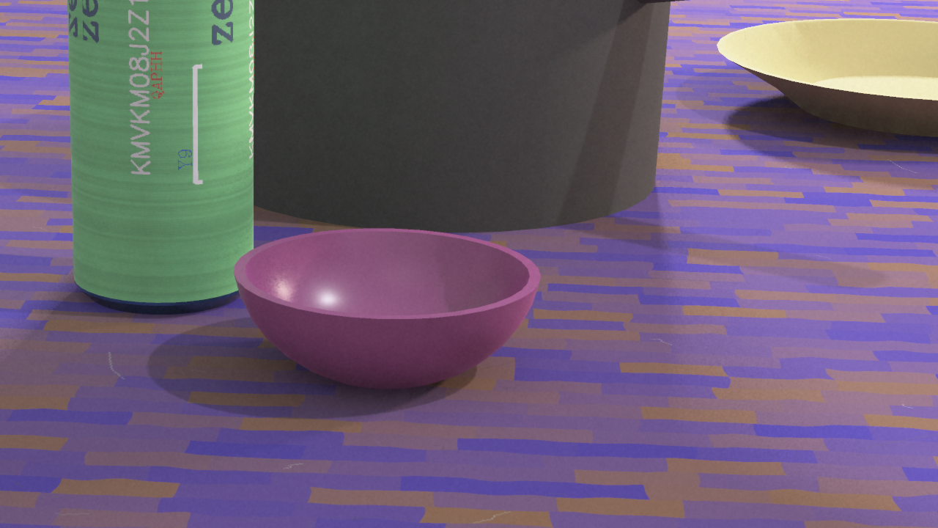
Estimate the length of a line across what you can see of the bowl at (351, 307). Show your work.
Physical size: about 7.4 cm
Endpoints: (244, 304), (527, 313)
Apparent size = sqrt((527 - 244)^2 + (313 - 304)^2) = 283 px
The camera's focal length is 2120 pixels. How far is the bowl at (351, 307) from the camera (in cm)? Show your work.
Distance from the camera = focal length * physical size / apparent size = 2120 * 7.4 / 283 = 55.4 cm
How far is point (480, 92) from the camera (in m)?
0.693
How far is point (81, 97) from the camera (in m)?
0.602
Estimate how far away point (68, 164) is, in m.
0.777
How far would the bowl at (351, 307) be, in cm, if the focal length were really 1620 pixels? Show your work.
Distance from the camera = focal length * physical size / apparent size = 1620 * 7.4 / 283 = 42.4 cm
